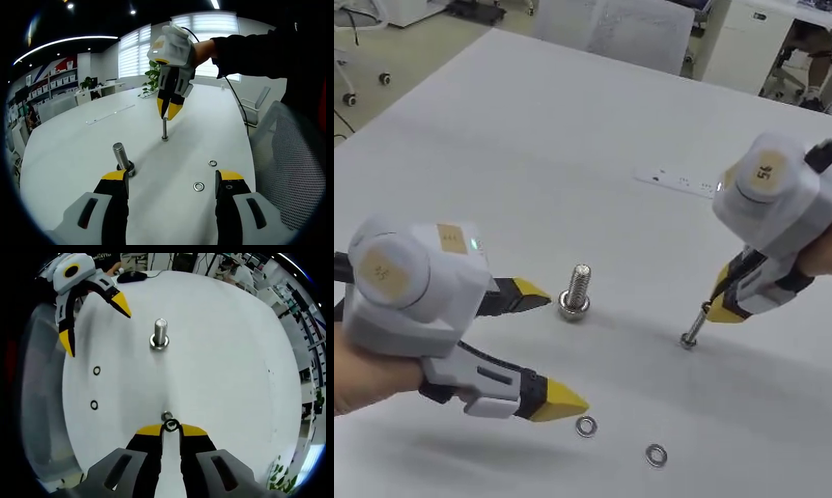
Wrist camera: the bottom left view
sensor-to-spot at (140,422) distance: 17.1 cm.
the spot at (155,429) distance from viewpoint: 9.3 cm.
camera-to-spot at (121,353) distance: 19.3 cm.
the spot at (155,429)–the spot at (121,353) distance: 15.7 cm.
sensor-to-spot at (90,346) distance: 18.8 cm.
